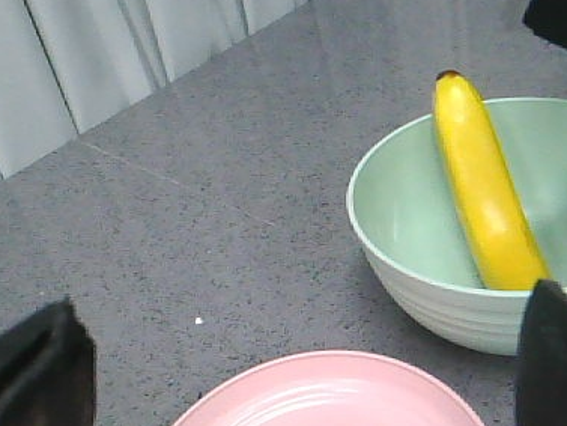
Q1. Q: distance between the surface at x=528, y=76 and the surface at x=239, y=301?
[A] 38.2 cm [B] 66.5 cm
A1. A

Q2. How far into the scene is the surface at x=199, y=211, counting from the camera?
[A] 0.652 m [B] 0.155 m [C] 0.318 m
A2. A

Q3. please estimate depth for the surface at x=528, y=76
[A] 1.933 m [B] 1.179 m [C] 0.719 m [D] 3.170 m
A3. C

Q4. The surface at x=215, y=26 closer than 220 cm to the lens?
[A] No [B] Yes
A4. B

